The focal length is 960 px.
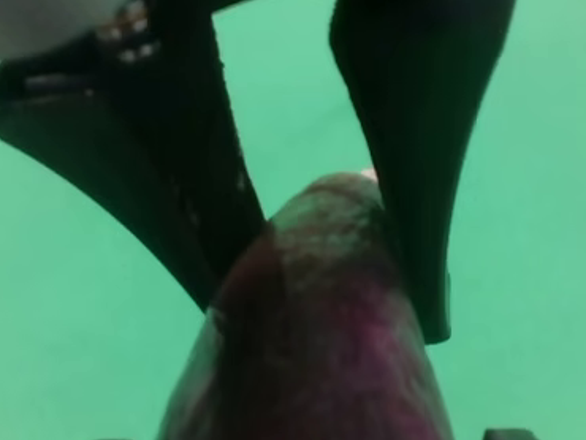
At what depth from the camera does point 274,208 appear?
1.357 ft

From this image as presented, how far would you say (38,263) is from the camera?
1.326 ft

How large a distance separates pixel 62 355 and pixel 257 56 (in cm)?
17.4

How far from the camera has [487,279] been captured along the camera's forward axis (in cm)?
39.0

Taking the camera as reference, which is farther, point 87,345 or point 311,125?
point 311,125

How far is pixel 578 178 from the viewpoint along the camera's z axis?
417 mm

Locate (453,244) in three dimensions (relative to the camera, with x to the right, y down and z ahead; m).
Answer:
(0.067, 0.010, 0.401)

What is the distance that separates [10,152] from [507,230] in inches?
8.79

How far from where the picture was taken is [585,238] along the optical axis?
40.0 centimetres

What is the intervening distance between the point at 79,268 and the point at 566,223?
7.99 inches

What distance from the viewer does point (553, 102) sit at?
0.441m

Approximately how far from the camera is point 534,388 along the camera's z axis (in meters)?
0.363

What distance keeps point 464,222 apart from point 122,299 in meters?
0.146

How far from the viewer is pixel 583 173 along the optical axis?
0.418m

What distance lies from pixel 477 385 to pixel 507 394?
0.037 ft

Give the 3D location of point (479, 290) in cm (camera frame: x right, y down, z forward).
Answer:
(7.4, 2.8, 38.8)

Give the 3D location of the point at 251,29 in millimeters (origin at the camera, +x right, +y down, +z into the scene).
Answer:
(-21, -93, 474)

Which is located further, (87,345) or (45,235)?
(45,235)

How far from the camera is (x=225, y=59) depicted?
0.464m

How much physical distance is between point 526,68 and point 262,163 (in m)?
0.132
